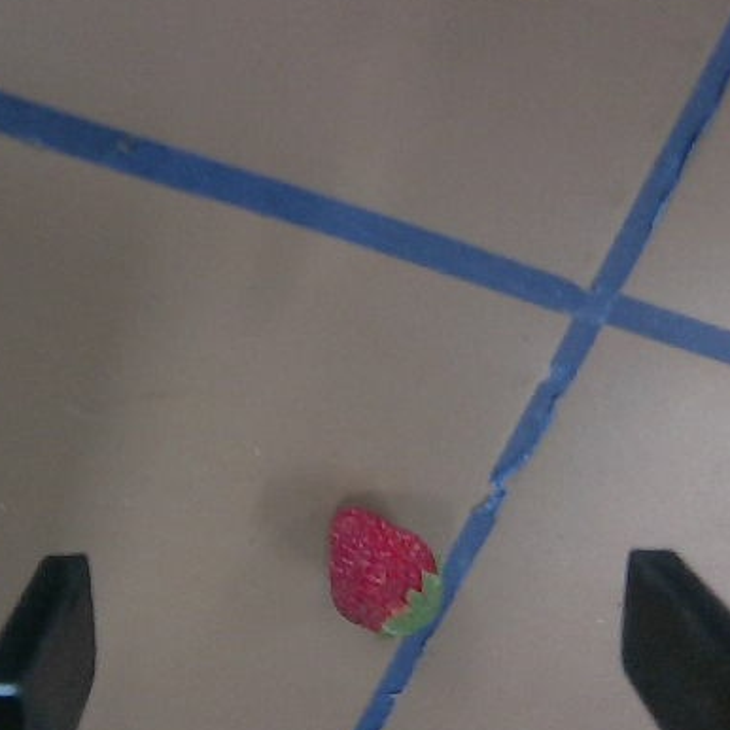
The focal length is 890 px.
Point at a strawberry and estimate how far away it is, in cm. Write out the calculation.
Position in the image: (386, 587)
Edge pixels: (385, 521), (385, 634)
Span in pixels = 634 - 521 = 113 px
True span ≈ 3.2 cm
Distance from the camera = focal length · true span / span in pixels = 890 · 3.2 / 113 = 25.2 cm
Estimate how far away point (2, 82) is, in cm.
20.3
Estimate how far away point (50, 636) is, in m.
0.120
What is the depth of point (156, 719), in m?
0.282
